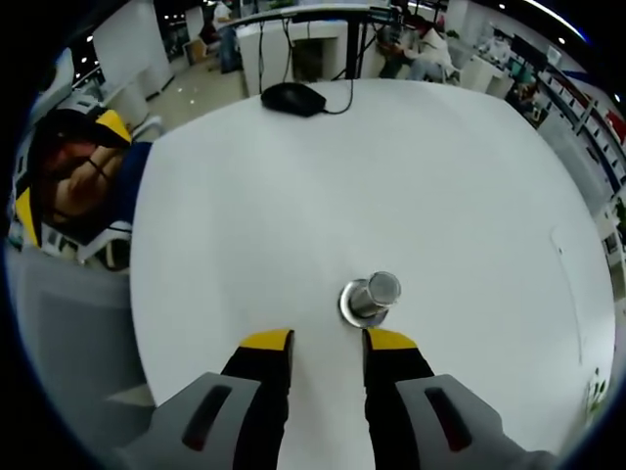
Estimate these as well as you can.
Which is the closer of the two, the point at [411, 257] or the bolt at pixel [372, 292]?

bolt at pixel [372, 292]

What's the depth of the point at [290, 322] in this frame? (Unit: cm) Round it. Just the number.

15

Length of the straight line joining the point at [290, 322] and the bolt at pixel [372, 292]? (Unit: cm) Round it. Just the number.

8

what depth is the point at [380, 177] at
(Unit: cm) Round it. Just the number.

21

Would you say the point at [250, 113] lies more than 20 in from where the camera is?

no

